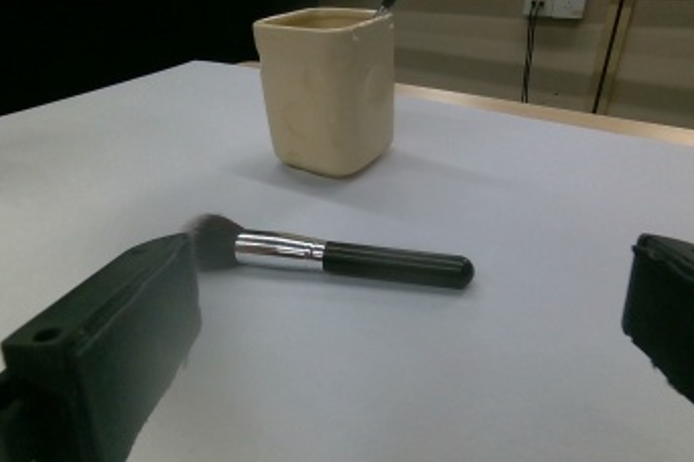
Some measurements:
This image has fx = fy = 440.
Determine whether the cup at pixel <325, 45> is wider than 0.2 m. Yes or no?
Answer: No.
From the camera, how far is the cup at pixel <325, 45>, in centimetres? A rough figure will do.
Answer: Somewhere near 28 cm.
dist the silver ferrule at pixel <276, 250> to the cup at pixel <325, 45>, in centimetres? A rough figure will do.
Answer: 14 cm
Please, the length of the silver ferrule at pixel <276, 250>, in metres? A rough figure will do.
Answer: Somewhere around 0.05 m.
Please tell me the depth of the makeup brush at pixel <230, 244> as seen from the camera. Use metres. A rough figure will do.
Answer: Approximately 0.25 m.
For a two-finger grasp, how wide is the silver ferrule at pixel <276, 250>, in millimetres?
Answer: Maybe 19 mm.
